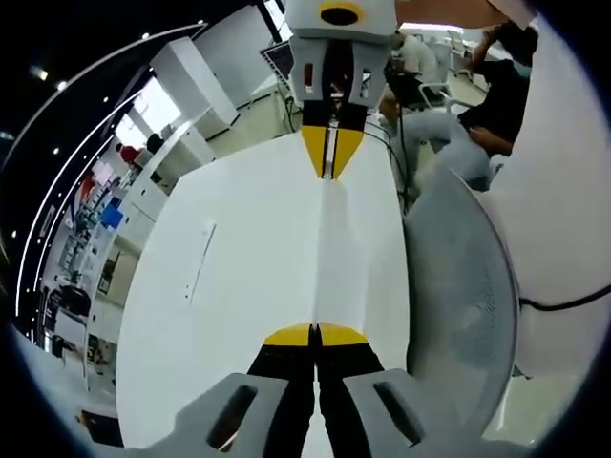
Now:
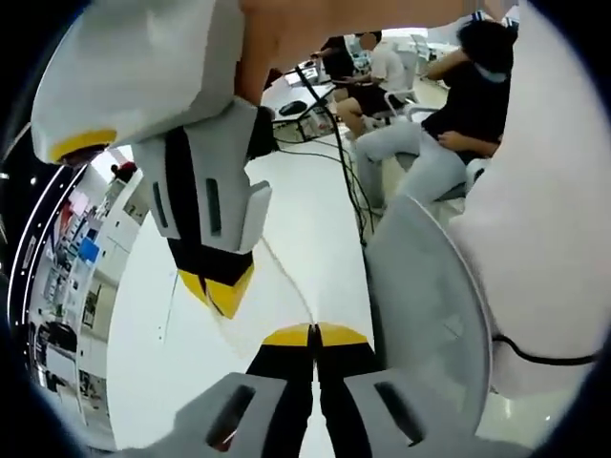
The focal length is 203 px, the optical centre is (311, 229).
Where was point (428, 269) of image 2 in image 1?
[464, 235]
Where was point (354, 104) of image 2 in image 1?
[389, 93]
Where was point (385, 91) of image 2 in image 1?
[420, 82]
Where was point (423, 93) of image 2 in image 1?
[456, 88]
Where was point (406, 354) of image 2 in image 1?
[438, 319]
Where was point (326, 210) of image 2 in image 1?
[368, 183]
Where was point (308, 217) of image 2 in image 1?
[351, 188]
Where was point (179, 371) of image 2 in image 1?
[204, 333]
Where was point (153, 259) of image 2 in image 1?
[185, 224]
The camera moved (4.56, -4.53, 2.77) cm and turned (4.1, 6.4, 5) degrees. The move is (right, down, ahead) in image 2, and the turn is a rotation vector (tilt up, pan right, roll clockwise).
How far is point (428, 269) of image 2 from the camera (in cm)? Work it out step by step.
Match in image 1: (464, 235)
Lens distortion: too large to triangulate
Estimated depth ~ 23.7 cm
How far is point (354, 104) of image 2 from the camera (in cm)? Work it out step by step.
Match in image 1: (389, 93)
Lens distortion: too large to triangulate
Estimated depth ~ 143.9 cm
